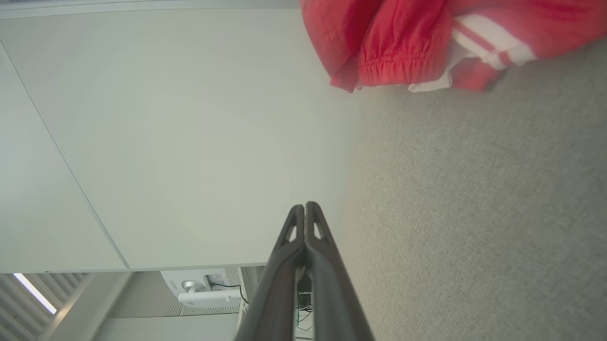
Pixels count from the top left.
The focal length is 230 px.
Which is further into the scene, the point at column 529, row 31 or the point at column 364, row 194?
The point at column 364, row 194.
Which is further into the scene, the point at column 198, row 276 or the point at column 444, row 23?
The point at column 198, row 276.
Which is further into the scene, the point at column 208, row 252 or the point at column 177, row 281?
The point at column 177, row 281.
What is the distance between the camera and the point at column 367, row 75, in mm?
165 millimetres.
how far away is the point at column 198, row 276 from the point at column 367, row 75
In mm, please.
1297 millimetres.
